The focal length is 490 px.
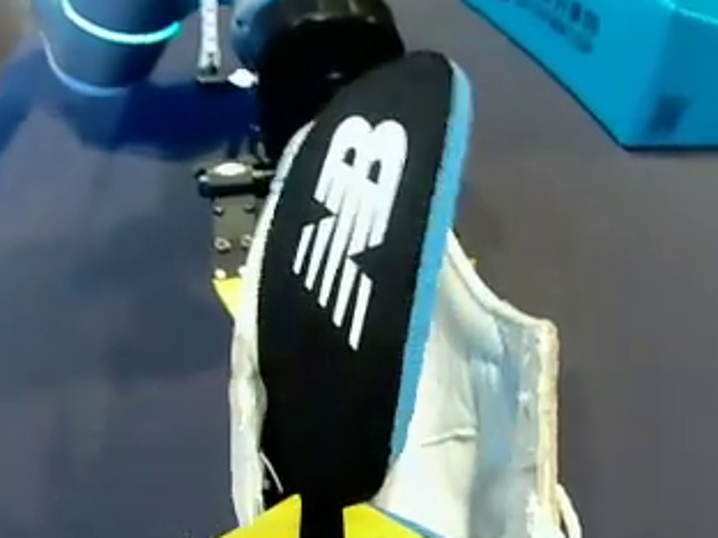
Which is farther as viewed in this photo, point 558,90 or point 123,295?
point 558,90

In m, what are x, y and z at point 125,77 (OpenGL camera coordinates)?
(-0.178, 0.155, -0.327)

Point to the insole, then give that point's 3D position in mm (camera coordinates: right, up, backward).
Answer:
(353, 281), at (-1, -3, -112)

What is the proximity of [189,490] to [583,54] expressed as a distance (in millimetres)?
466

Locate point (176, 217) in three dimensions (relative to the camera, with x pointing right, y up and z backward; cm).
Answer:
(-12.1, 3.6, -30.7)

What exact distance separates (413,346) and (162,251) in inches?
9.08

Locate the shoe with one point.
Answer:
(537, 442)

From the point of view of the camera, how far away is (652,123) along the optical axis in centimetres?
35.6

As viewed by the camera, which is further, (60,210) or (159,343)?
(60,210)

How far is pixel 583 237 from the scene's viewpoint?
0.303 metres

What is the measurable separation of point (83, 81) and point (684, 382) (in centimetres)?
46.5

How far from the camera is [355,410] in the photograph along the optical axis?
10.6 centimetres

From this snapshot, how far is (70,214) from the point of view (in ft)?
1.020

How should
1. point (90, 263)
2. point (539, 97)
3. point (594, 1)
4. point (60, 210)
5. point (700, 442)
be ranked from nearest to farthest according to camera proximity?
point (700, 442) → point (90, 263) → point (60, 210) → point (594, 1) → point (539, 97)

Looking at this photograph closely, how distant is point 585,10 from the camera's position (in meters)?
0.366

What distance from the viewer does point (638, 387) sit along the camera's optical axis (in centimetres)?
23.4

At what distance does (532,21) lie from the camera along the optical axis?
1.480ft

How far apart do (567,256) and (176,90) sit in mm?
367

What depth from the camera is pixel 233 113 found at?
0.383m
